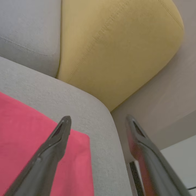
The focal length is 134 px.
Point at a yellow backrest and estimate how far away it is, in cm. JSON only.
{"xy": [117, 46], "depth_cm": 38.8}
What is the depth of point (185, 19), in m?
0.471
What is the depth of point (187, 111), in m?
0.422
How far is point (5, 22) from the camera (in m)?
0.400
